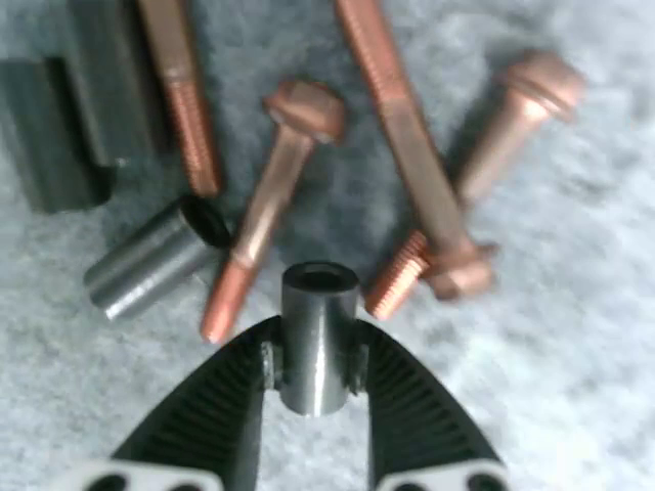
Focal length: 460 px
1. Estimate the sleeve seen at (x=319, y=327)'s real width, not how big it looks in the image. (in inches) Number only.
0.8
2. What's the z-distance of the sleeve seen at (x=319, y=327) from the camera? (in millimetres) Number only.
106
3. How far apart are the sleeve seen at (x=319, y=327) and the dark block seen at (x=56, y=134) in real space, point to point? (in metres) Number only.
0.072
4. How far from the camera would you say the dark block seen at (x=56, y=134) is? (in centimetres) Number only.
10.2
